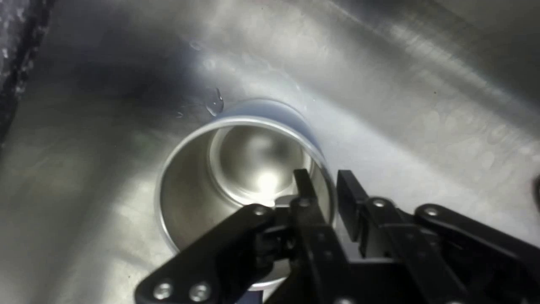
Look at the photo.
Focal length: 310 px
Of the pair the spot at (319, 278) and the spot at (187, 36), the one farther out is the spot at (187, 36).
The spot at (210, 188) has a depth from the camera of 22.1 centimeters.
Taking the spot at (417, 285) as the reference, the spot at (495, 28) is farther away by 11.9 centimeters.
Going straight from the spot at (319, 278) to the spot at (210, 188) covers 15.4 centimeters.
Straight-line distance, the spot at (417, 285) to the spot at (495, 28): 19.5 centimeters.
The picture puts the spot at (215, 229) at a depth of 10.9 centimeters.
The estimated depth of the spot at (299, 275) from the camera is 9.0 centimeters.
